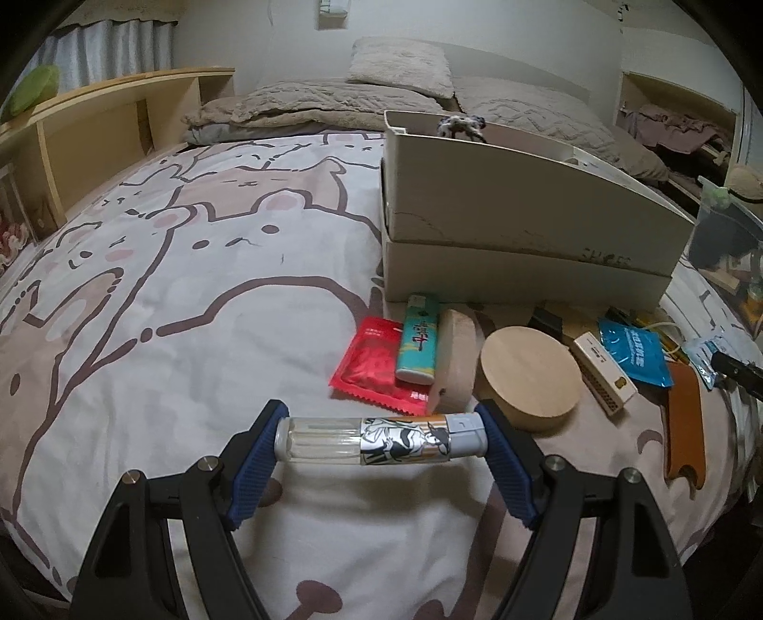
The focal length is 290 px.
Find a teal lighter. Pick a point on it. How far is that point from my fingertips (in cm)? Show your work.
Where the fingertips would meet: at (378, 403), depth ~ 13.1 cm
Teal lighter: at (417, 354), depth ~ 16.2 cm
Ahead = object depth - fingertip depth = 16.2 - 13.1 = 3.1 cm
Right of the fingertips ~ 2.2 cm
Down from the fingertips ~ -2.0 cm
Straight-line distance = sqrt(ahead**2 + right**2 + down**2) = sqrt(3.1**2 + 2.2**2 + (-2.0)**2) = 4.3 cm
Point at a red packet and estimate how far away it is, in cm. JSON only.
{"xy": [364, 373], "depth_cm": 16.0}
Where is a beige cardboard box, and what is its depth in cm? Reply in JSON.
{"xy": [523, 192], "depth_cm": 15.2}
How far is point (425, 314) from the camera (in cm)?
19.0
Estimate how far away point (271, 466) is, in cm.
9.1
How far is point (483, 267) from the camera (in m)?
0.192
